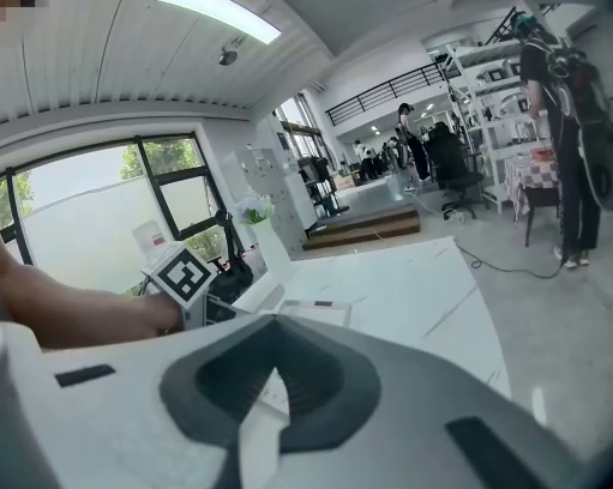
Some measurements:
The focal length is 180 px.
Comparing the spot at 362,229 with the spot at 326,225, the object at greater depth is the spot at 326,225.
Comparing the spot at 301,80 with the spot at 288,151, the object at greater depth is the spot at 288,151.
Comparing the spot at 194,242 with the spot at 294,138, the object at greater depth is the spot at 294,138.
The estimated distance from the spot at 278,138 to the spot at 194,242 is 3.06 meters.
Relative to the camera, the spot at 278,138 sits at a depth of 3.80 meters.
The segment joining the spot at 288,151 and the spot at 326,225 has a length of 2.14 meters.
